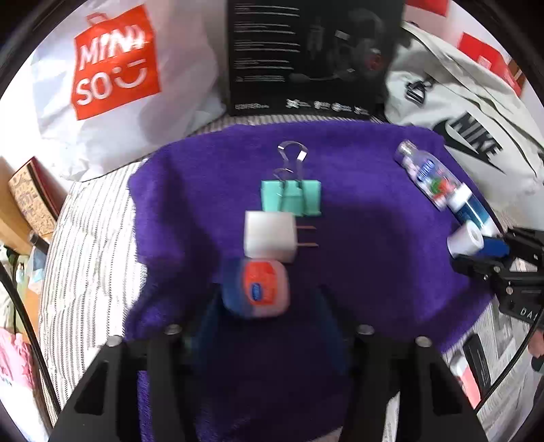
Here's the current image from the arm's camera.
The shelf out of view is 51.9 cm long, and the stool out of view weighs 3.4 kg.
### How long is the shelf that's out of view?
51.9 cm

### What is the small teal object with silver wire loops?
A binder clip

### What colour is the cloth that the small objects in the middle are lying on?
Purple

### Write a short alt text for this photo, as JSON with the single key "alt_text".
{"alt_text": "A robot gripper's view of small objects on a dark cloth, with plastic packaging around the edges"}

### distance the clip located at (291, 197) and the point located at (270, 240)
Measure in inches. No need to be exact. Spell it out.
Two inches

